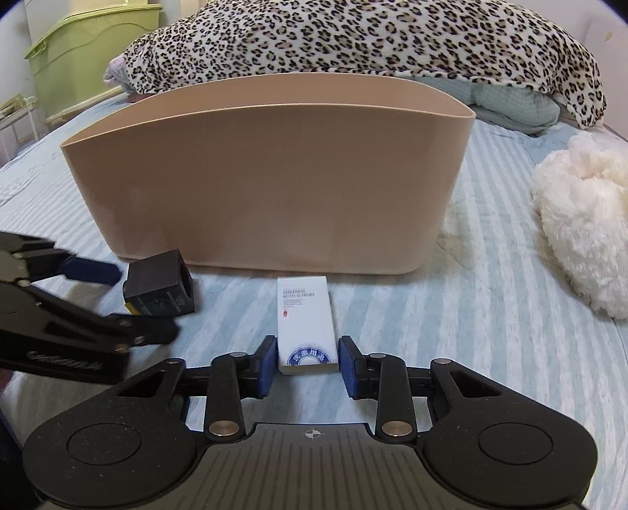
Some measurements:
Input: Of the black box seen at (159, 288) and the leopard-print blanket seen at (353, 39), which lies nearer to the camera? Return JSON.
Output: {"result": "black box"}
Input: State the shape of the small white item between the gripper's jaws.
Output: A rectangular box
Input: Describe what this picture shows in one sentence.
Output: A black gripper holds a small white box between its jaws over a blue-and-white striped bedsheet, with a second gripper at the left near a small black box, a large beige bin behind them, and leopard-print bedding and a fluffy white object further back.
